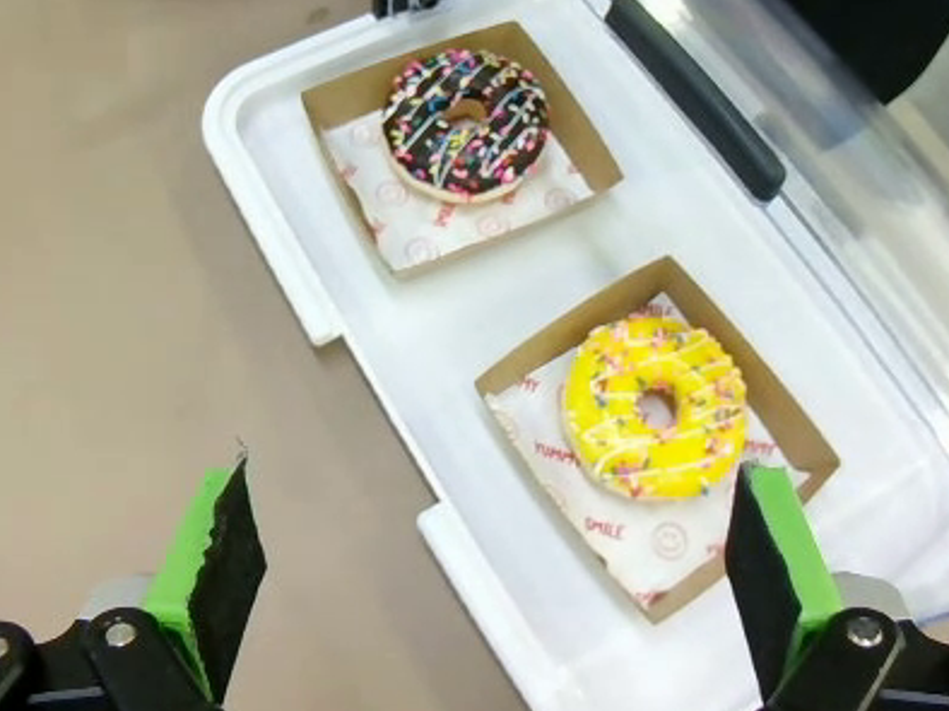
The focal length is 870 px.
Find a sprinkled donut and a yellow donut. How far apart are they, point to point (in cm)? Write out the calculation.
Sprinkled donut: pixel (466, 116), depth ≈ 48.0 cm
Yellow donut: pixel (637, 357), depth ≈ 41.9 cm
Gap across the image ≈ 15.1 cm
Depth gap = 48.0 − 41.9 = 6.1 cm
Total distance = √(gap across the image² + depth gap²) = √(15.1² + 6.1²) = 16.3 cm
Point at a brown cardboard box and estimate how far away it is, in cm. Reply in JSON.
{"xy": [788, 420], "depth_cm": 41.7}
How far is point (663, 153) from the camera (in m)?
0.52
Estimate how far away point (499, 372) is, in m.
0.42
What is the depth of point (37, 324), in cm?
44.3
